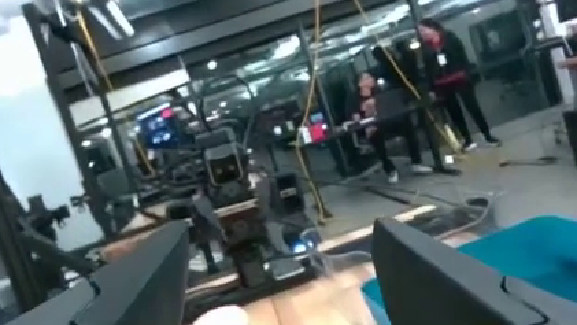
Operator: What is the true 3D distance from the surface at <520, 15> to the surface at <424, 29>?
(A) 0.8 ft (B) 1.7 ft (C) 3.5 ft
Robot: (C) 3.5 ft
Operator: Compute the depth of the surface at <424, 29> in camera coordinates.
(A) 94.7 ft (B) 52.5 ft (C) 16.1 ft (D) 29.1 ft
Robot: (C) 16.1 ft
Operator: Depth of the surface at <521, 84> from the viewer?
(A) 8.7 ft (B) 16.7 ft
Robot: (B) 16.7 ft
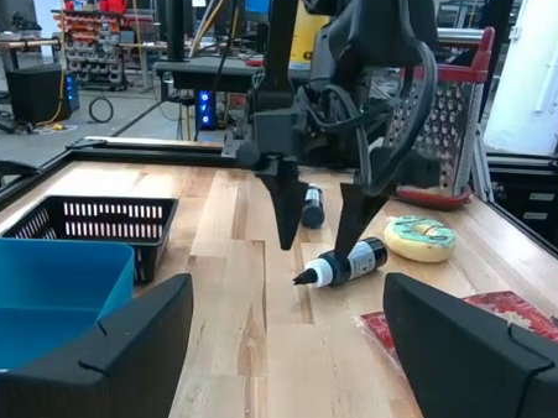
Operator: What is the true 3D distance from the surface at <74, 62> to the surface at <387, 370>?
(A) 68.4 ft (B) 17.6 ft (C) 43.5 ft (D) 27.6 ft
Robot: (B) 17.6 ft
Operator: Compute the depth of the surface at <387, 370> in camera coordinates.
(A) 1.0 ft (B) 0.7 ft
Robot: (A) 1.0 ft
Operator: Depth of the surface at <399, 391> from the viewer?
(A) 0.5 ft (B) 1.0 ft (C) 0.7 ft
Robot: (B) 1.0 ft
